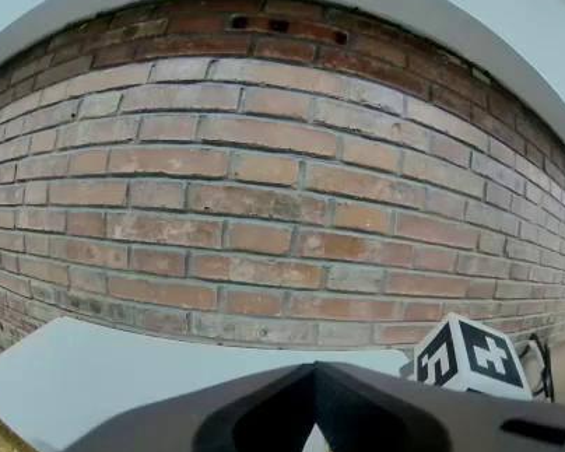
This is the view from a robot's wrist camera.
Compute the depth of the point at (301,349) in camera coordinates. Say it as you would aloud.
Thirty-eight centimetres.
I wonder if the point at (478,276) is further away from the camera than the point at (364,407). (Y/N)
Y.
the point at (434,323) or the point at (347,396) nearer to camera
The point at (347,396).
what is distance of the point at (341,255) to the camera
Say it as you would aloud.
Thirty-seven centimetres.
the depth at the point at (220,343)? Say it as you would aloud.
Thirty-seven centimetres.
